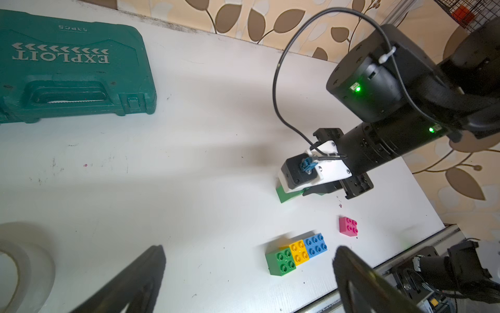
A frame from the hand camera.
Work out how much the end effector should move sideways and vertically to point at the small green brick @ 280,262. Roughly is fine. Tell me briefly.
50 millimeters right and 184 millimeters down in the tool frame.
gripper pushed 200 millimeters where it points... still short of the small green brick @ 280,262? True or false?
False.
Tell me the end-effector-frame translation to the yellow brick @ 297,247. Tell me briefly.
Shift 84 millimeters right, 180 millimeters down and 141 millimeters forward.
